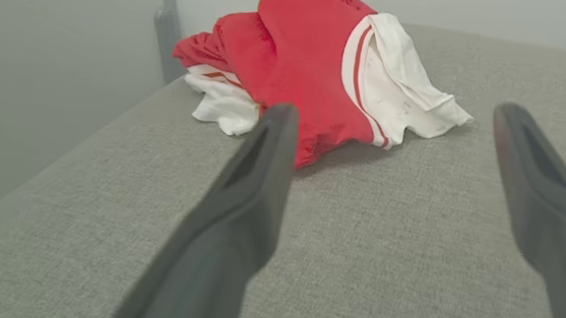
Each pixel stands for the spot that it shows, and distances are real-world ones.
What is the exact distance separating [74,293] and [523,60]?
0.398m

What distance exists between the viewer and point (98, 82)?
2.946 ft

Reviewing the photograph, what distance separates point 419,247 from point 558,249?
0.210 meters

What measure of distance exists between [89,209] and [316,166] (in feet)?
0.462

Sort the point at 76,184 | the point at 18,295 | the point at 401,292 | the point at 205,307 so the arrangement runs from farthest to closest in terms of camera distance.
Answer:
the point at 76,184 → the point at 18,295 → the point at 401,292 → the point at 205,307

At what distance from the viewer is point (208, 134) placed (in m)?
0.391

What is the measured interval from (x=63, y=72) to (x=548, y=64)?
0.709 meters

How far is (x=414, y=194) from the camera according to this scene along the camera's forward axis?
30.3cm

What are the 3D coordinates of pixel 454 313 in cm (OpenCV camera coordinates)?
(8.2, 7.6, 24.1)

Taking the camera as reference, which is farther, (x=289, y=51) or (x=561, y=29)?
(x=561, y=29)

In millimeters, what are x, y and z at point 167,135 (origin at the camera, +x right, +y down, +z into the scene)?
(-84, -19, 402)

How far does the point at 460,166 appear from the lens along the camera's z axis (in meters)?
0.316

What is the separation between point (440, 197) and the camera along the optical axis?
0.296 meters

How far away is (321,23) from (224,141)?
0.120 m

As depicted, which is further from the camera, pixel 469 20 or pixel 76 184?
pixel 469 20

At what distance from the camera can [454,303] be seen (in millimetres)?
244

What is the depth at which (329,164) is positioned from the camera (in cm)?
33.6

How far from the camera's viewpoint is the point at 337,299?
0.259 m

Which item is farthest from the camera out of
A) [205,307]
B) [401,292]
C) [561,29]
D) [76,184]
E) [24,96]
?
[24,96]

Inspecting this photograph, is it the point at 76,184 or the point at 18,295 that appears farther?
the point at 76,184

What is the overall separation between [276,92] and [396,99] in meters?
0.087

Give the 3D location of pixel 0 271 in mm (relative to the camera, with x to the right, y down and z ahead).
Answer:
(-154, 61, 328)

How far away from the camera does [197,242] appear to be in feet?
0.256
